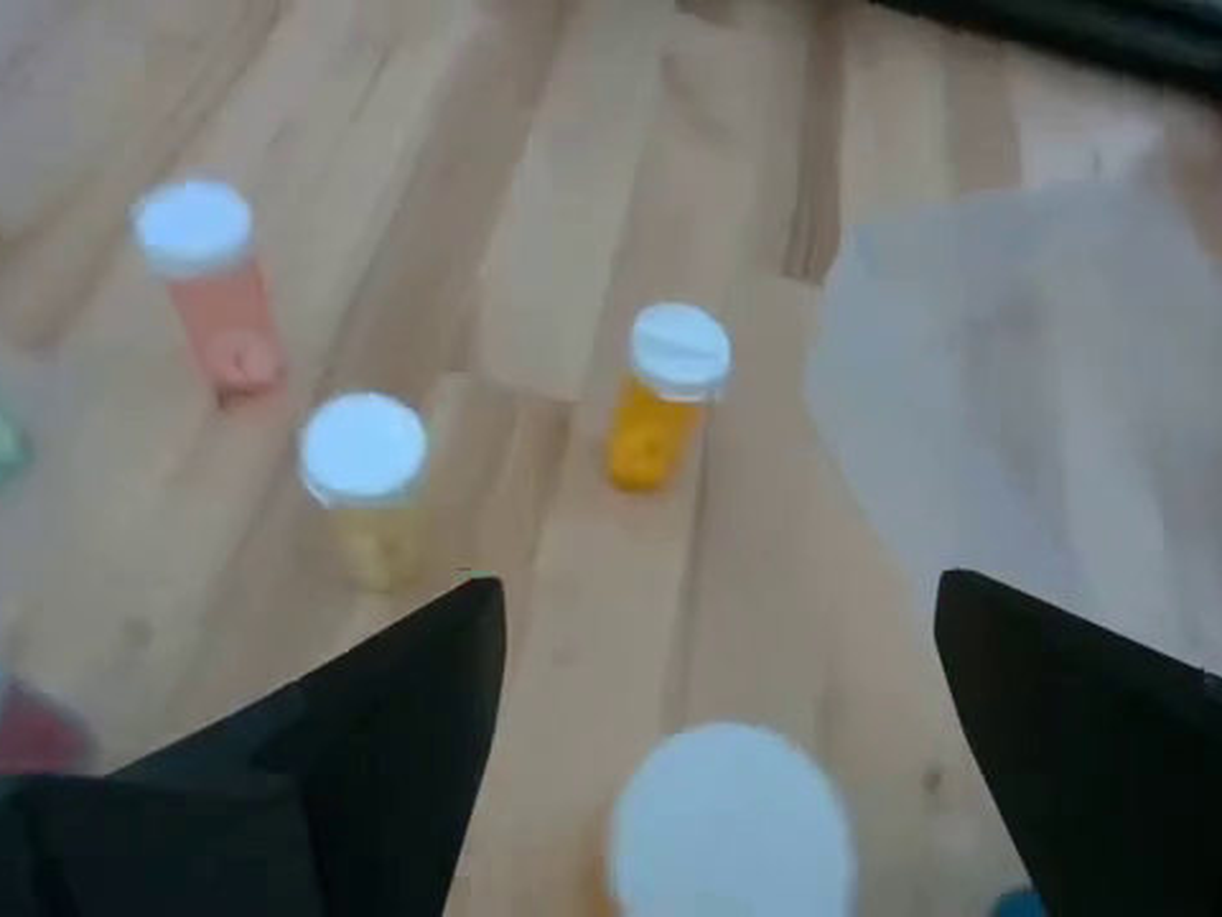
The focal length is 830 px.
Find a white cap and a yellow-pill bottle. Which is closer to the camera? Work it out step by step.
White cap: pixel (365, 431), depth ~ 18.1 cm
Yellow-pill bottle: pixel (675, 334), depth ~ 21.2 cm
Depths: 18.1 < 21.2
Closer: white cap
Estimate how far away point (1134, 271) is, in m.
0.364
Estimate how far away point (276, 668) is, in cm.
21.1
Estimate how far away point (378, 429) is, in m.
0.181
